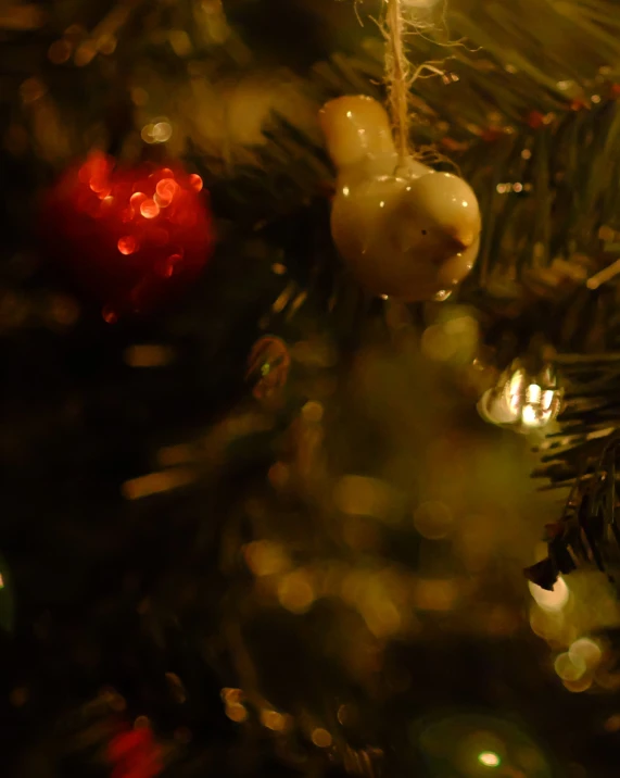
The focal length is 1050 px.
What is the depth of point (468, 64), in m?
0.347
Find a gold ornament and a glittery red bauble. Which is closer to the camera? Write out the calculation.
Gold ornament: pixel (396, 208), depth ≈ 29.4 cm
Glittery red bauble: pixel (129, 231), depth ≈ 32.8 cm
Depths: 29.4 < 32.8
Closer to the camera: gold ornament
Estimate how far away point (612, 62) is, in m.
0.347
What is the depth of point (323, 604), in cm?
40.6
